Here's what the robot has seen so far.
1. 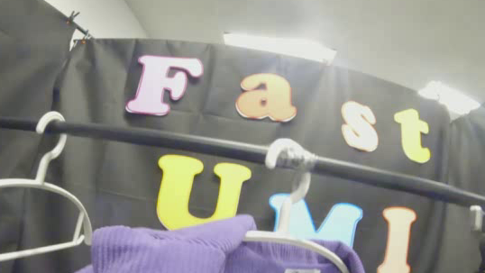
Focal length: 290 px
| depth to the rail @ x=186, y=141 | 27.0 cm |
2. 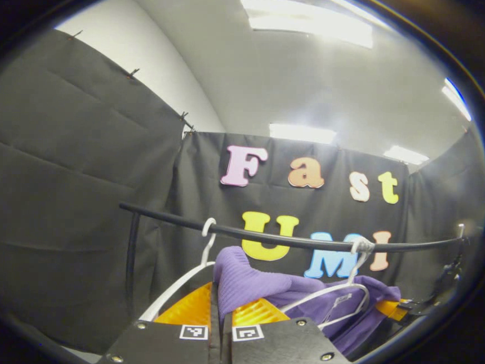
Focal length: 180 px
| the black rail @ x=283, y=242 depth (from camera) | 27.1 cm |
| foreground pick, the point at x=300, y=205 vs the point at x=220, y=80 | the point at x=300, y=205 |
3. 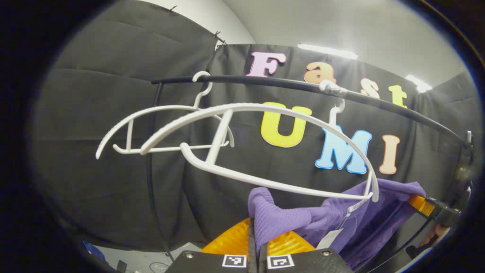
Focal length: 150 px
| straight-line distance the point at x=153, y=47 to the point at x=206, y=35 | 58.8 cm |
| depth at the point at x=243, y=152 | 93.5 cm |
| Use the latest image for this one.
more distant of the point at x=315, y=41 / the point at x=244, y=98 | the point at x=315, y=41 |
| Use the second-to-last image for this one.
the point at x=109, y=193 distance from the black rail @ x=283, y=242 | 81.1 cm |
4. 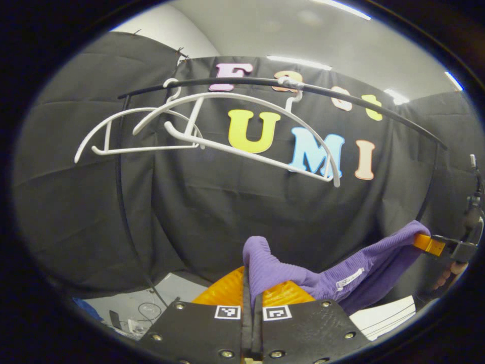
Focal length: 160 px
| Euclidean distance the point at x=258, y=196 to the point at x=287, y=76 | 94.9 cm |
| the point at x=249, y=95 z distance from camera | 91.2 cm |
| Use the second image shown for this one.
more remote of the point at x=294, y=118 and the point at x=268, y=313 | the point at x=294, y=118 |
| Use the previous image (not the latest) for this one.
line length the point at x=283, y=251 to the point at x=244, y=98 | 102.2 cm |
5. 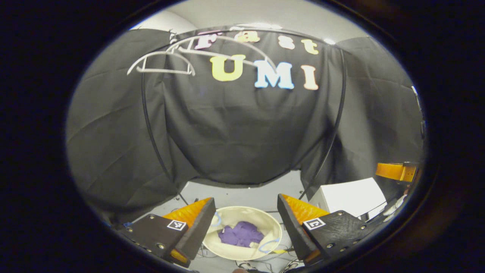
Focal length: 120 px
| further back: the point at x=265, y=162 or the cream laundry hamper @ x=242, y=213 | the point at x=265, y=162 |
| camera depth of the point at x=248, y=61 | 86.3 cm |
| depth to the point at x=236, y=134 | 107.4 cm |
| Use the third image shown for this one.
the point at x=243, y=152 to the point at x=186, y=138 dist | 44.6 cm |
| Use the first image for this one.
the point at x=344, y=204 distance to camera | 91.0 cm |
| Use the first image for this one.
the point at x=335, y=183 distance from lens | 95.5 cm |
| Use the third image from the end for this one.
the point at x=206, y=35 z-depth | 106.3 cm |
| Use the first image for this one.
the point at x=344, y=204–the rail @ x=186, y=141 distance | 79.6 cm |
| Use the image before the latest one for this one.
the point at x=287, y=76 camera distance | 85.8 cm |
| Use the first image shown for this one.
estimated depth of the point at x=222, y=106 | 110.8 cm |
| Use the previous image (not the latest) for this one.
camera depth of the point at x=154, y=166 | 100.6 cm |
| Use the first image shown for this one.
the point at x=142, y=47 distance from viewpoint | 124.1 cm |
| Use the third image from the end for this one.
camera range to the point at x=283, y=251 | 6.8 cm |
